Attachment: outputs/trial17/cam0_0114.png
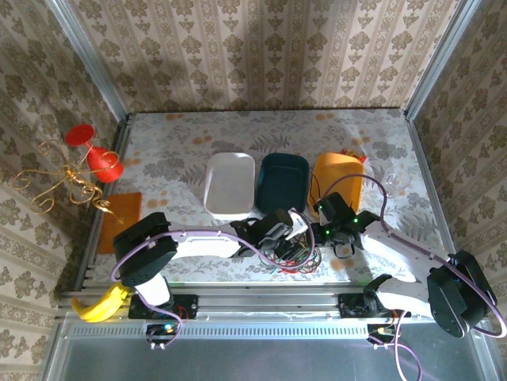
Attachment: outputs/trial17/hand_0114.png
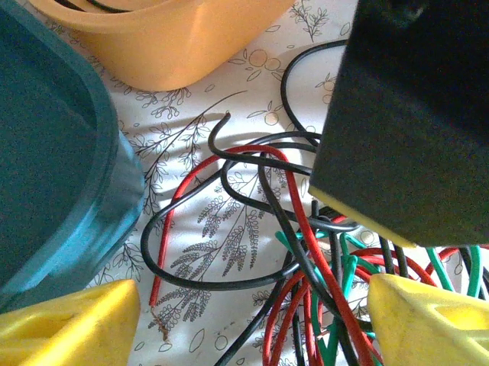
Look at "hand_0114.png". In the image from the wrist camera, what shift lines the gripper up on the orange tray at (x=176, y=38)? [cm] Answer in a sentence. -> In the plane normal to the approach direction, the tool must move to align with the orange tray at (x=176, y=38) by 3.3 centimetres left and 7.3 centimetres up.
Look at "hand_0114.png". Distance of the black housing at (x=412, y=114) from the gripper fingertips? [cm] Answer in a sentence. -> The Euclidean distance from the gripper fingertips to the black housing at (x=412, y=114) is 6.9 centimetres.
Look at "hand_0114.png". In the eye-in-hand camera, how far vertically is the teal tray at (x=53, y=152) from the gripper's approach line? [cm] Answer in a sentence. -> The TCP, moving up or down in the tool frame to center on the teal tray at (x=53, y=152), needs to go 1.5 centimetres up.
